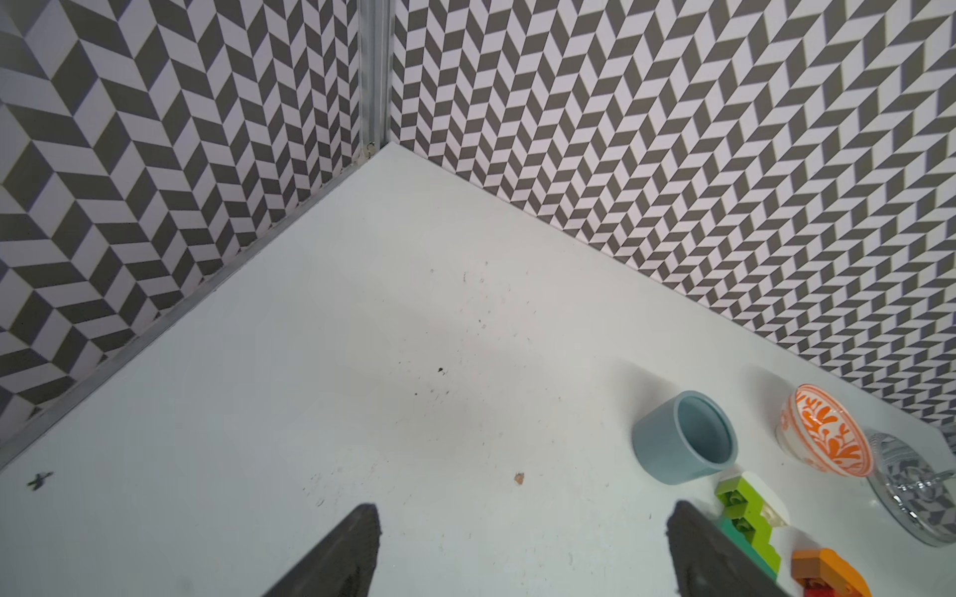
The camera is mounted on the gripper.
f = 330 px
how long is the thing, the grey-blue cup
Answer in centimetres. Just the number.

10.1

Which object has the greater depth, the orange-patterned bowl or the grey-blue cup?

orange-patterned bowl

